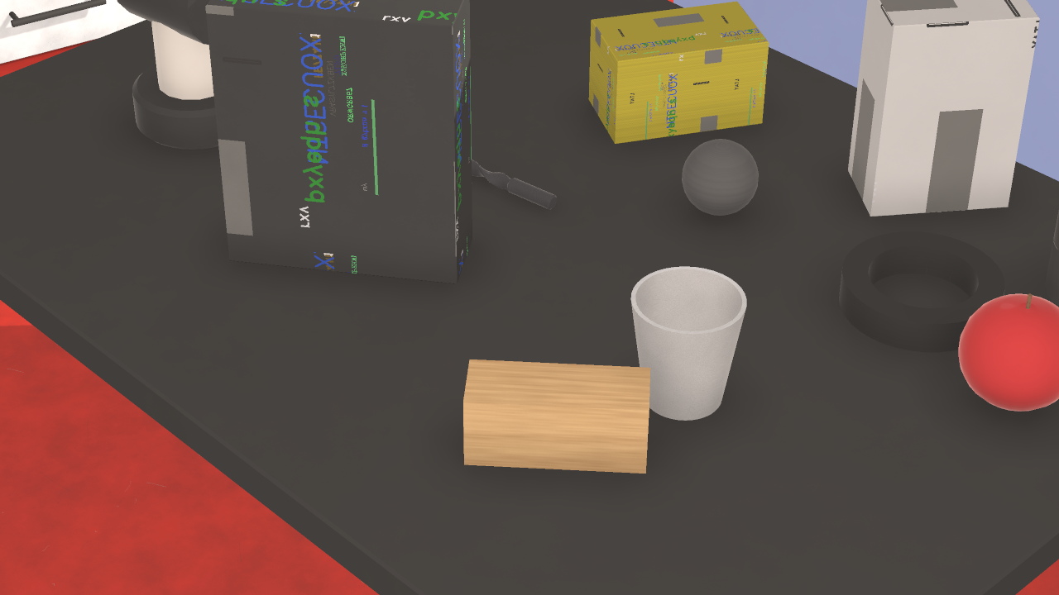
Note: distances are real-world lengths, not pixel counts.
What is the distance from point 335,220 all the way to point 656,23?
33.8 centimetres

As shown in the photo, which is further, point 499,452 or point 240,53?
point 240,53

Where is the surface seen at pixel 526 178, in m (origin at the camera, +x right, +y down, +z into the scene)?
(-0.002, -0.092, 1.581)

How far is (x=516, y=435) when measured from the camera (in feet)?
4.228

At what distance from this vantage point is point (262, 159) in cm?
143.1

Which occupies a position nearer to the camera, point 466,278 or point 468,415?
point 468,415

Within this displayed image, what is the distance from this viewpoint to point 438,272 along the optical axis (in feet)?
4.796

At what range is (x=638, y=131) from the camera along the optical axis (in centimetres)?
162.1

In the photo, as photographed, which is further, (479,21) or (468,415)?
(479,21)

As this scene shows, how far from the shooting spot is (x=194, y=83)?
1597mm

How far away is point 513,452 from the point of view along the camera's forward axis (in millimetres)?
1297

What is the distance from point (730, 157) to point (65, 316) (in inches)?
19.22

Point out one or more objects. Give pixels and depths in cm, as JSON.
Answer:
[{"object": "cup", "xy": [684, 354], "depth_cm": 130.1}, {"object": "block", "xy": [556, 416], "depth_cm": 127.7}]

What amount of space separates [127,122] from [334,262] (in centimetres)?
27.5

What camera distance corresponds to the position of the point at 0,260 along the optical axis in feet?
4.876

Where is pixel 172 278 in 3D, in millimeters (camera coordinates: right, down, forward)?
(-254, -13, 1469)

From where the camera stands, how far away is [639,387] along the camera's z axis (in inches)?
50.72
